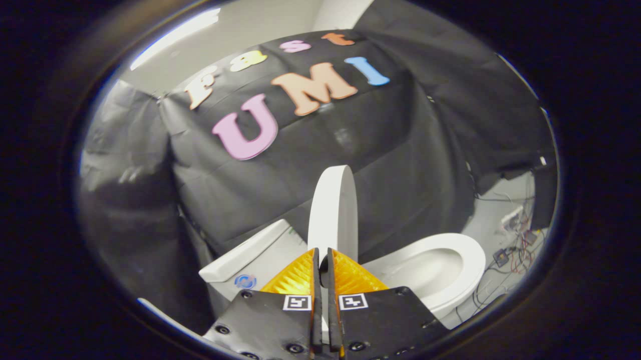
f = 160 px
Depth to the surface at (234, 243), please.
about 613 mm

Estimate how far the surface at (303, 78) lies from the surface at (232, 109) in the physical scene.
about 381 mm

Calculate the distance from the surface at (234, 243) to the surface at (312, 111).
about 751 mm

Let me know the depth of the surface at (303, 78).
about 611 mm

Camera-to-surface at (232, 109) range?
about 614 mm

